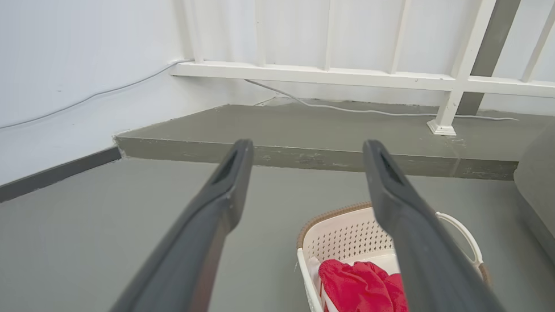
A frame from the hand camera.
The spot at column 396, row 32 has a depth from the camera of 72.3 cm.
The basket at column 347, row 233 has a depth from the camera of 54.1 cm.
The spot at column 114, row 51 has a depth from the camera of 72.9 cm.
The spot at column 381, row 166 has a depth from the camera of 9.4 cm.
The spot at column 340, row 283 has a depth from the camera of 47.0 cm.
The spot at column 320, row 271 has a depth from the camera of 49.9 cm.
